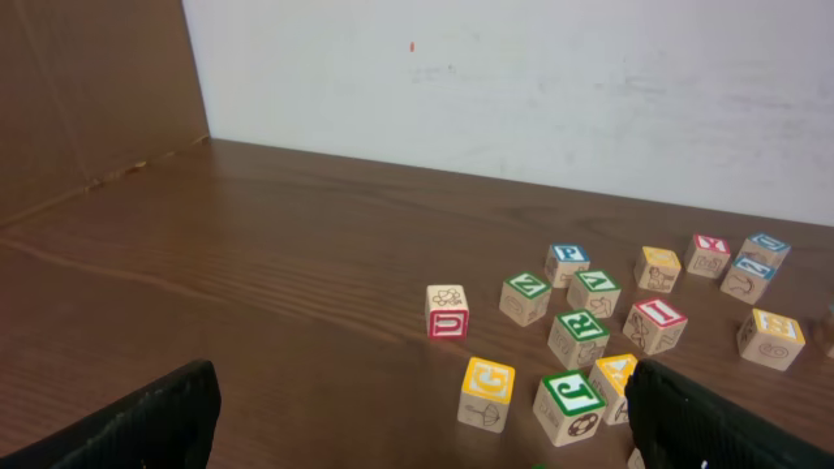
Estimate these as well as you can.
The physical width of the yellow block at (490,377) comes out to 3.0 cm.
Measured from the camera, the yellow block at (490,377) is 26.6 cm away.
